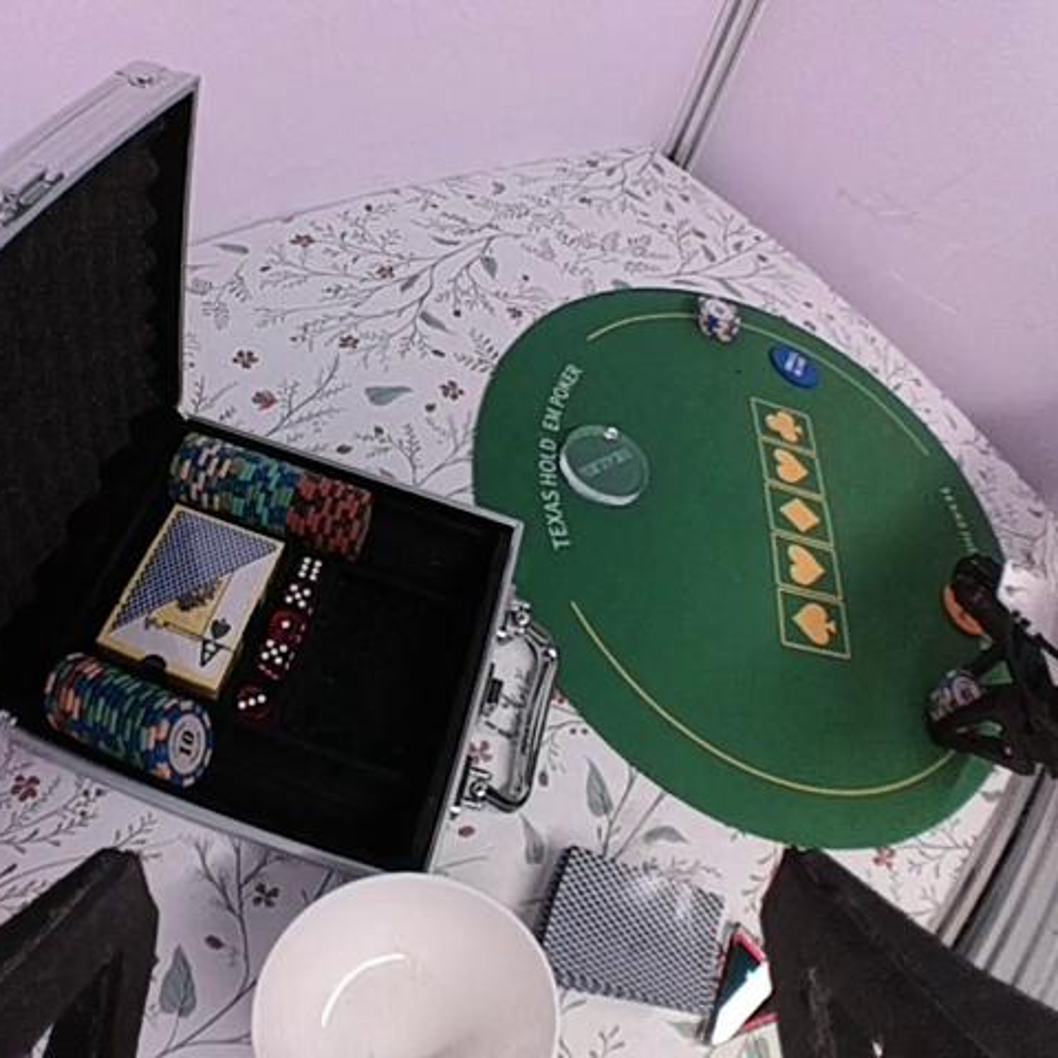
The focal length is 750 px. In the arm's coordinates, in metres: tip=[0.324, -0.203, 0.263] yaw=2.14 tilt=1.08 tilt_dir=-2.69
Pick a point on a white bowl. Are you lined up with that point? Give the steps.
White bowl: pixel (406, 964)
Where the gripper would land if lowered vertically: (343, 954)
Offset right in the picture: about 0.029 m
Offset up in the picture: about -0.002 m
Picture right, in the arm's axes = (cos(yaw), sin(yaw)) = (cos(2.14), sin(2.14)) = (-0.539, 0.842)
Picture up, in the arm's axes = (-sin(yaw), cos(yaw)) = (-0.842, -0.539)
Move = offset right * picture right + offset up * picture up = 0.029 * (-0.539, 0.842) + (-0.002) * (-0.842, -0.539) = (-0.014, 0.025) m
Goal = tip + move = (0.324, -0.203) + (-0.014, 0.025) = (0.310, -0.178) m
Distance to move = sqrt((-0.014)^2 + 0.025^2) = 0.029 m
Lined up (within 0.02 m)? 0.029 >= 0.02, so no
